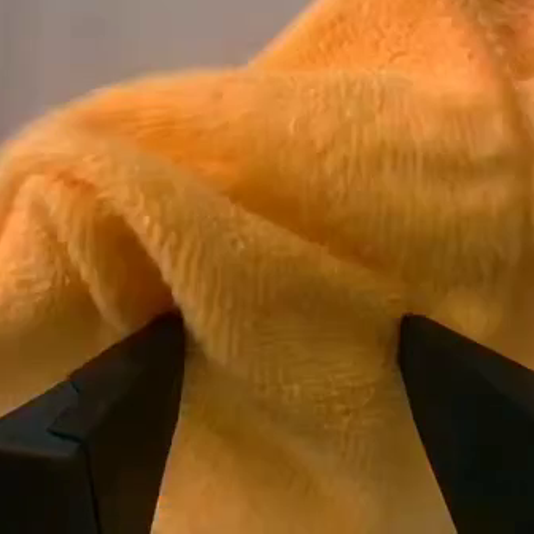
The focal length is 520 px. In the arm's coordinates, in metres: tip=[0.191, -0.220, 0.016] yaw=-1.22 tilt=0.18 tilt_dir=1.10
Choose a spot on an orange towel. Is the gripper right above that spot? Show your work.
Orange towel: at (328, 201)
Going straight down, the gripper lands at: (299, 342)
Error right in the image ≈ 0.006 m
Error up in the image ≈ 0.030 m
Image right, in the arm's axes = (cos(yaw), sin(yaw)) = (cos(-1.22), sin(-1.22)) = (0.344, -0.939)
Image up, in the arm's axes = (-sin(yaw), cos(yaw)) = (0.939, 0.344)
Move = error right · image right + error up · image up = 0.006 · (0.344, -0.939) + 0.030 · (0.939, 0.344) = (0.030, 0.005) m
Goal = tip + move = (0.191, -0.220) + (0.030, 0.005) = (0.221, -0.215) m
Length of the move = √(0.030² + 0.005²) = 0.030 m
Lined up (within 0.02 m)? 0.030 ≥ 0.02, so no
